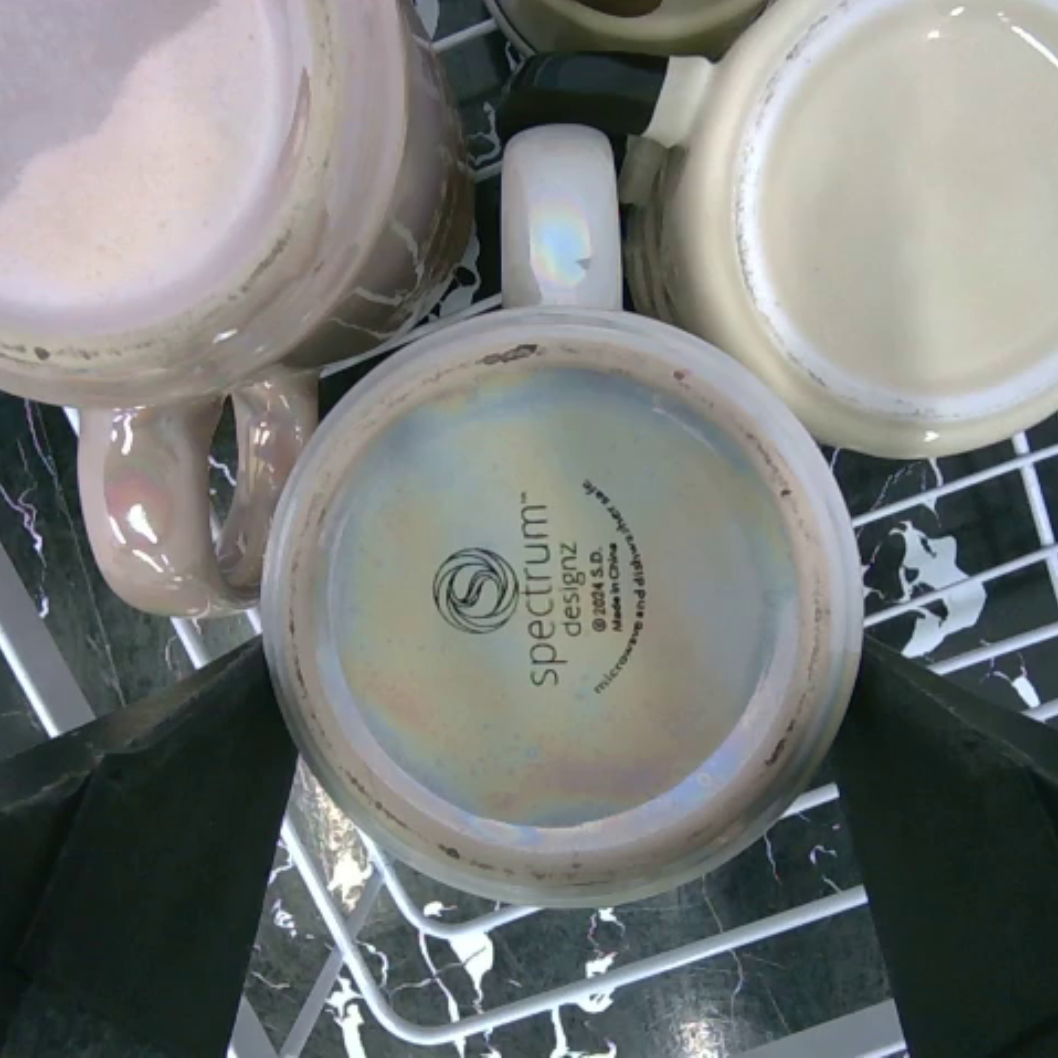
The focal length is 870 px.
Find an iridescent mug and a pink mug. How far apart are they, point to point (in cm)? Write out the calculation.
Iridescent mug: pixel (564, 509), depth ≈ 11.9 cm
Pink mug: pixel (124, 177), depth ≈ 10.4 cm
Difference in the image plane ≈ 6.6 cm
Depth difference = 11.9 - 10.4 = 1.5 cm
Straight-line distance = √(difference in the image plane² + depth difference²) = √(6.6² + 1.5²) = 6.8 cm
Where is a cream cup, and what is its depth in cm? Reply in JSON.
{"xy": [942, 195], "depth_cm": 13.5}
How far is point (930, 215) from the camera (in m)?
0.14
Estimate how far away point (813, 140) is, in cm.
13.2
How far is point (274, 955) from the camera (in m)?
0.28
